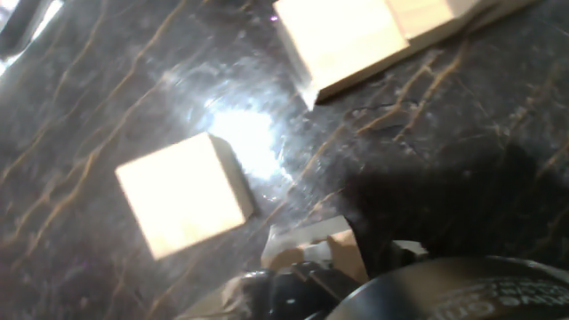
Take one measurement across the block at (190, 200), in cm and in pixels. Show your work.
Physical size ≈ 5.9 cm
Edges: (167, 147), (206, 238)
Apparent size = √((206 - 167)² + (238 - 147)²) = 99 px
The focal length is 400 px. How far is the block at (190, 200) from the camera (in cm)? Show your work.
Depth = focal length · physical size / apparent size = 400 · 5.9 / 99 = 23.8 cm
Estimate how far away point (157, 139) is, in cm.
29.6
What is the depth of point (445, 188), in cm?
29.7
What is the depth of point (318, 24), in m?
0.239
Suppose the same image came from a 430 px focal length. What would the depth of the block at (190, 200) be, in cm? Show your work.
Depth = focal length · physical size / apparent size = 430 · 5.9 / 99 = 25.6 cm
